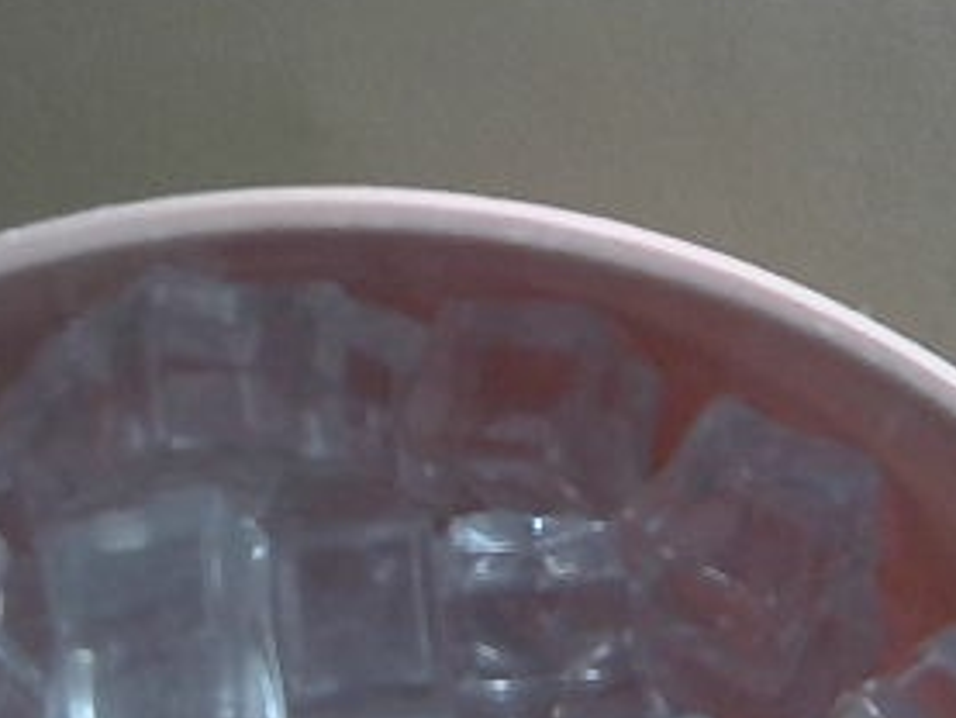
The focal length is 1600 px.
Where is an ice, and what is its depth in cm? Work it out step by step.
Location: (533, 405)
Edge pixels: (409, 403), (654, 409)
Size in pixels = √((654 − 409)² + (409 − 403)²) = 245 px
Actual size ≈ 2.9 cm
Distance from the camera = focal length × actual size ÷ size in pixels = 1600 × 2.9 ÷ 245 = 18.9 cm
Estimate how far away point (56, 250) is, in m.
0.139
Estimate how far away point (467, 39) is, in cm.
23.6
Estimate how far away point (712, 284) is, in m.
0.137
